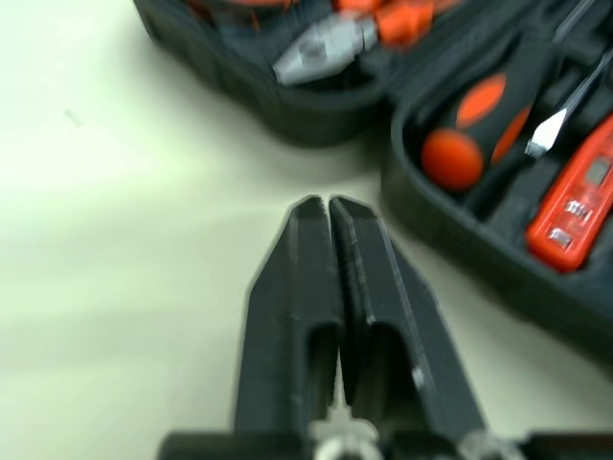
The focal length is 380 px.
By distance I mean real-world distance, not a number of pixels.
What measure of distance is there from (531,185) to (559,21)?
0.315 ft

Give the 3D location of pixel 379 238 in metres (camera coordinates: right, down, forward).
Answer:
(0.013, 0.002, 0.070)

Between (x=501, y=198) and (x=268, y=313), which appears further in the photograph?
(x=501, y=198)

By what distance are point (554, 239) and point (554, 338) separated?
3.5cm

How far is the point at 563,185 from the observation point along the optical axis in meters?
0.131

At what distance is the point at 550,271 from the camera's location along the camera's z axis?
11.3cm

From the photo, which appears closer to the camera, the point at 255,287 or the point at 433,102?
the point at 255,287

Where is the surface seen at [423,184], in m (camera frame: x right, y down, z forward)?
(0.038, -0.015, 0.124)

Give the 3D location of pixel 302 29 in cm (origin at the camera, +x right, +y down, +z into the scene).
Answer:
(-0.3, -9.0, 16.7)

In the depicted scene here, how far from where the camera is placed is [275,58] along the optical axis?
155mm

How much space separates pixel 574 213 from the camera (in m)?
0.126

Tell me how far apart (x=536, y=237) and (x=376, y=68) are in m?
0.087

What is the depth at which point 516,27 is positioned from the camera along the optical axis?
16.9cm

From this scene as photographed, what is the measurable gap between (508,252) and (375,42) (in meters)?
0.104

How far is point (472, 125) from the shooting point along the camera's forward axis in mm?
133

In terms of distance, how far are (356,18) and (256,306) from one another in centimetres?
15.0

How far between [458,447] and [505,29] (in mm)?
181

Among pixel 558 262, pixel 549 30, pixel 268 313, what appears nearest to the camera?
pixel 268 313

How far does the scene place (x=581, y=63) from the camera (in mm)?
163

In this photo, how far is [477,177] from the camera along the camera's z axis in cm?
13.6

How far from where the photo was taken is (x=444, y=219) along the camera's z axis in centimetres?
12.3

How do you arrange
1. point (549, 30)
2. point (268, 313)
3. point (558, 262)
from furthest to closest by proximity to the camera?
point (549, 30), point (558, 262), point (268, 313)

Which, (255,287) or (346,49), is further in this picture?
(346,49)
